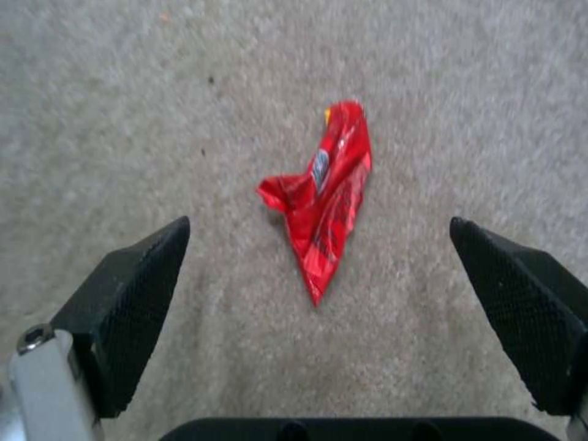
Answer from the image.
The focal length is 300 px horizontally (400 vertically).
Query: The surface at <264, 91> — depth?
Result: ~17.0 cm.
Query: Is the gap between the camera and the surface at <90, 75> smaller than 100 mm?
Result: No.
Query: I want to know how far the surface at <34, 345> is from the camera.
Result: ~6.4 cm.
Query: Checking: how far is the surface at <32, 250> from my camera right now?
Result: ~14.9 cm.
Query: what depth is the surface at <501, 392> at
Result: ~14.2 cm.
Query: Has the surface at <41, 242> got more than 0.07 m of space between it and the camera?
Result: Yes.
